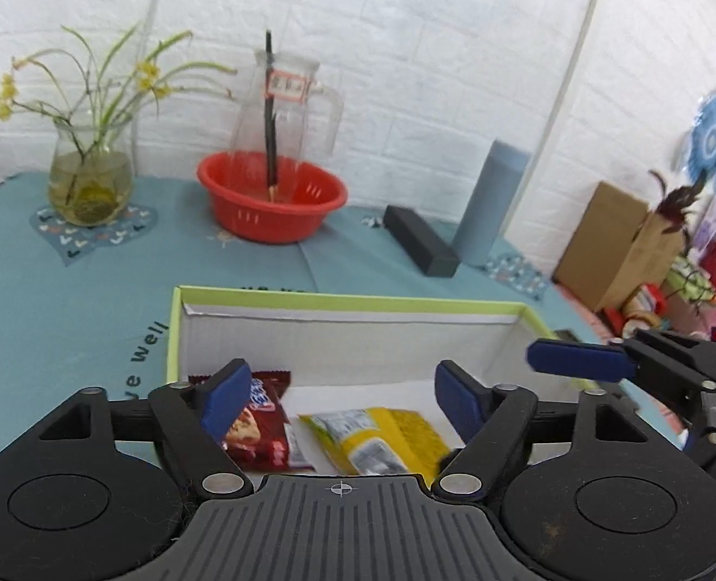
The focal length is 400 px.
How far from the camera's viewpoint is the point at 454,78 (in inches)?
21.63

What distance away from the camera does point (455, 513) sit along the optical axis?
0.181 ft

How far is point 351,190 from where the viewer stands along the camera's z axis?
624 mm

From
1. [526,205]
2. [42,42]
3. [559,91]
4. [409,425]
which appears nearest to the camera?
[409,425]

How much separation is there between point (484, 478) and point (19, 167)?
0.678m

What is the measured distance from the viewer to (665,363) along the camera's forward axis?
147 millimetres

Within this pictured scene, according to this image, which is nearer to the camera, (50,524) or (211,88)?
(50,524)

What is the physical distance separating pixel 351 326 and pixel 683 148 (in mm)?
1082

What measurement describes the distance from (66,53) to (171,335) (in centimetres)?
48.0

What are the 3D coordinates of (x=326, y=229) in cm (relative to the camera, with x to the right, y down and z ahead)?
(-4.2, -8.0, 53.2)

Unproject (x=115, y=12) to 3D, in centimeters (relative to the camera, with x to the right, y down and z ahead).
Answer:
(-31.3, -35.7, 35.8)

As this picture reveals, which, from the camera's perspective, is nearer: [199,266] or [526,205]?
[199,266]

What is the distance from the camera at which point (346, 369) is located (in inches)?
12.04

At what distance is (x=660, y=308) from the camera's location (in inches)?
28.85

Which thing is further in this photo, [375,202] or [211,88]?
[375,202]

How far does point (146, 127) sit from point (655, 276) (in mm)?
1059

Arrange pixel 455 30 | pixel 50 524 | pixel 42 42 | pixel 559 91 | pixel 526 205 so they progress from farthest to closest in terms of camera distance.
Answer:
pixel 526 205
pixel 559 91
pixel 455 30
pixel 42 42
pixel 50 524

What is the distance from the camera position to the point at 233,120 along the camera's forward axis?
1.667 feet

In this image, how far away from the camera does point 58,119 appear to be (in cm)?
31.7

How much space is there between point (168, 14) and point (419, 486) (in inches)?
22.22

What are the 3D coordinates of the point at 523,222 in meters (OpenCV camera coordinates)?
(0.336, -0.135, 0.763)

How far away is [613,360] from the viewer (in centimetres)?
16.9

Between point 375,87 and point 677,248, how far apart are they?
29.96 inches
